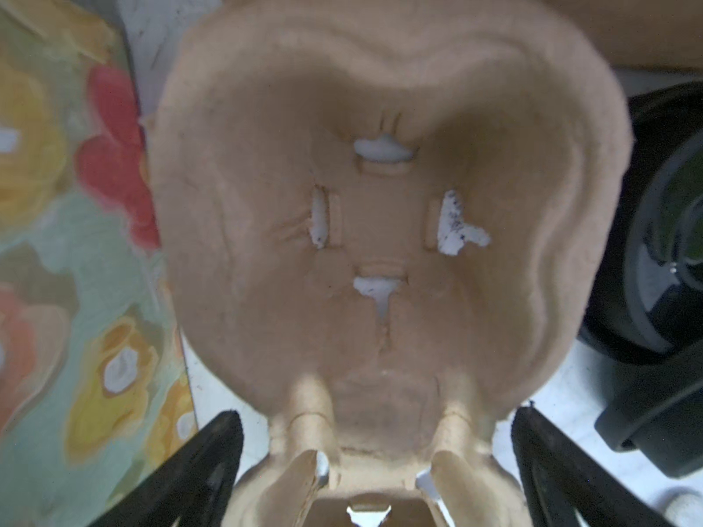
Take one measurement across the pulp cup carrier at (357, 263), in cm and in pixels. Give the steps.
Real size ≈ 10.4 cm
Opposite edges: (165, 263), (599, 263)
Apparent size = 599 − 165 = 434 px
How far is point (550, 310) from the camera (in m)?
0.078
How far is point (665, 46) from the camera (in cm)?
8.0
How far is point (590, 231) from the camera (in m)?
0.070
